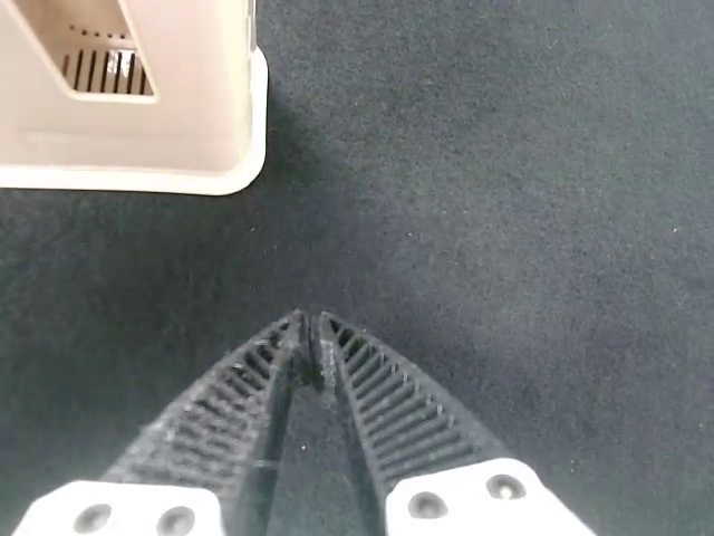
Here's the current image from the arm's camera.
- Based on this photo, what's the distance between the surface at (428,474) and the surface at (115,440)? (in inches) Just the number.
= 4.4
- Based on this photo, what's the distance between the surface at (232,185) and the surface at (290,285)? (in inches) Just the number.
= 1.6
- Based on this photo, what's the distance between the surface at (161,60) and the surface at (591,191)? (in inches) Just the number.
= 6.5
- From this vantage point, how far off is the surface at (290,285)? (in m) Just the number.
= 0.176
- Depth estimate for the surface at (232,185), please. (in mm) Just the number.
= 180
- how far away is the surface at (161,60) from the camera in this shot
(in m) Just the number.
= 0.120
